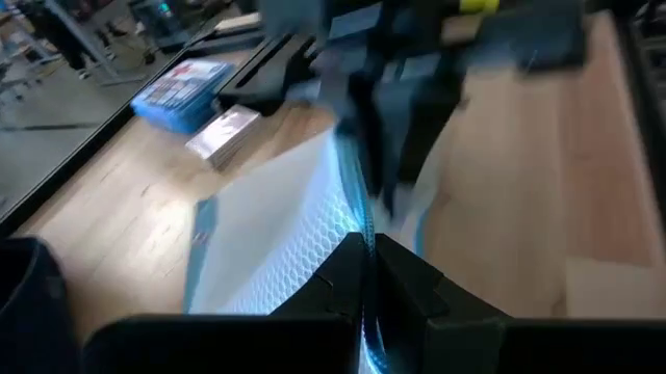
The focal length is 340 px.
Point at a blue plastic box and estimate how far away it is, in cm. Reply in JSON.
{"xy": [172, 103], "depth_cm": 50.5}
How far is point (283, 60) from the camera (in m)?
0.49
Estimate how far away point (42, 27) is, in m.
3.18
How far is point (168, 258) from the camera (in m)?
0.35
